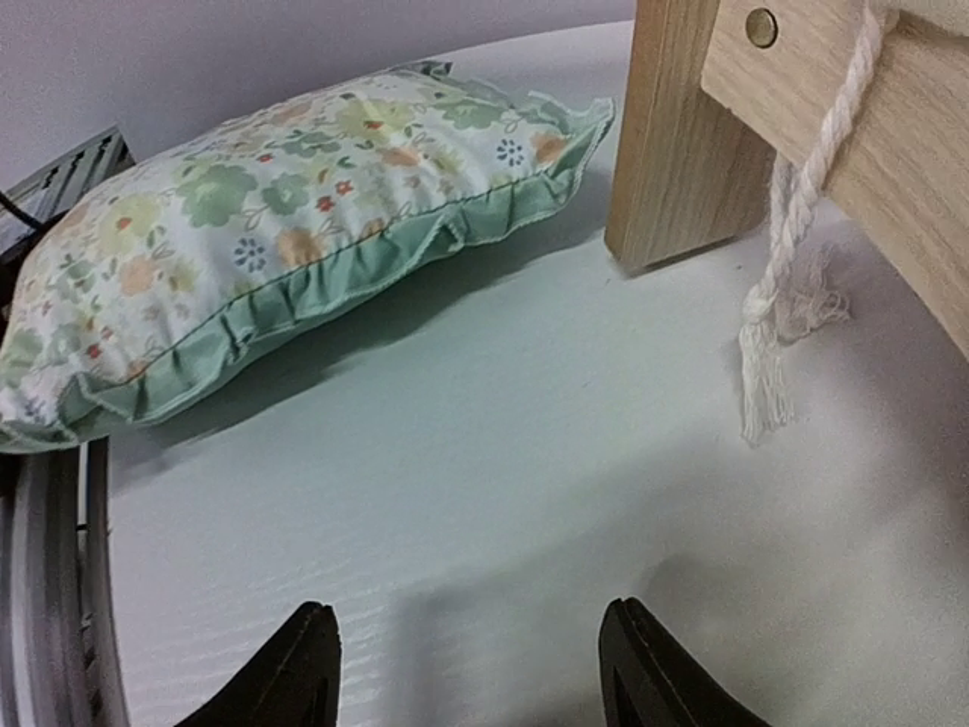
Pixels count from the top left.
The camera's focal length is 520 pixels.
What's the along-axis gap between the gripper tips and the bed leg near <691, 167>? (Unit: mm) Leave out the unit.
104

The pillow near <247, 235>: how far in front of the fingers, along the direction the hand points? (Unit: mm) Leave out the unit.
86

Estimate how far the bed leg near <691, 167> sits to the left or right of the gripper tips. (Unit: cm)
7.3 to the right

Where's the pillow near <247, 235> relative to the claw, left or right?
left

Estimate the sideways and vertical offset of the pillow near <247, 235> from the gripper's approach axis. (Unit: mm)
66 to the left; 59 up

